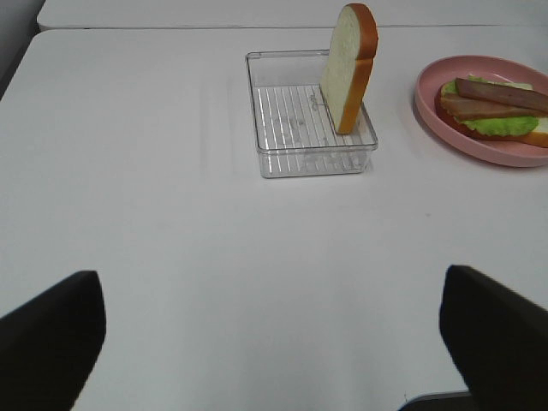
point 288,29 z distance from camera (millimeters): 700
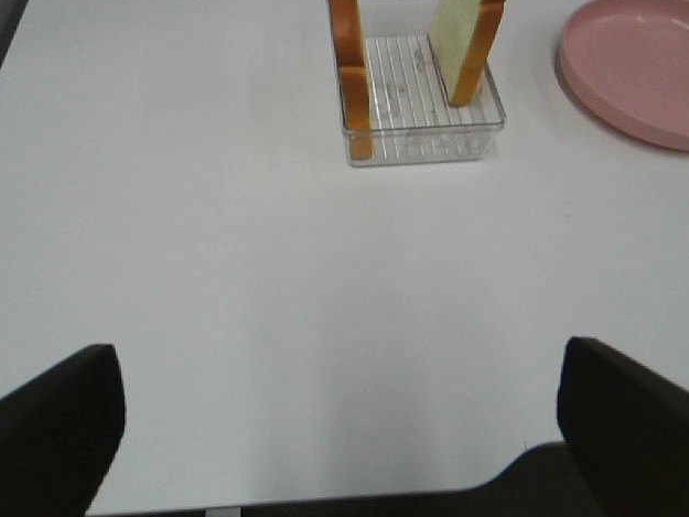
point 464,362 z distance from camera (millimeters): 377
